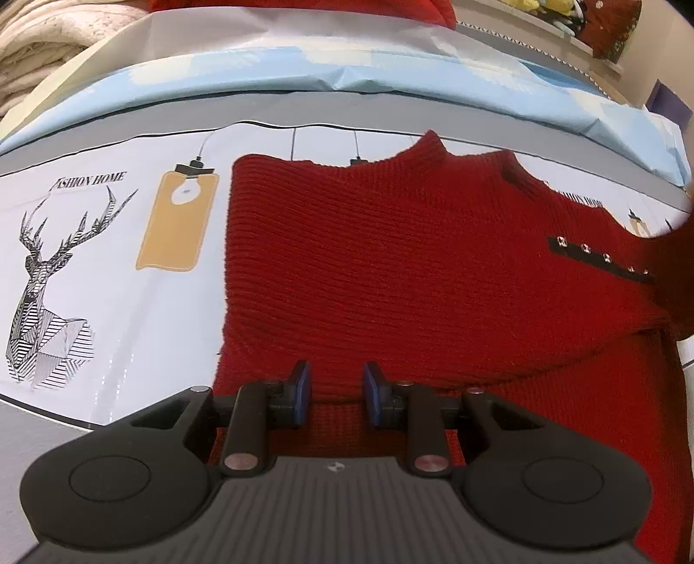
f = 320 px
viewer distance to the spot at (x=291, y=460) (millimetres) = 62
viewer distance to the printed tablecloth at pixel (x=108, y=304) (millimetres) = 213
viewer distance to the spot at (x=395, y=106) (millimetres) = 385
viewer distance to the spot at (x=239, y=93) (millimetres) = 378
viewer distance to the spot at (x=187, y=353) (millimetres) = 203
viewer distance to the spot at (x=208, y=62) (millimetres) = 392
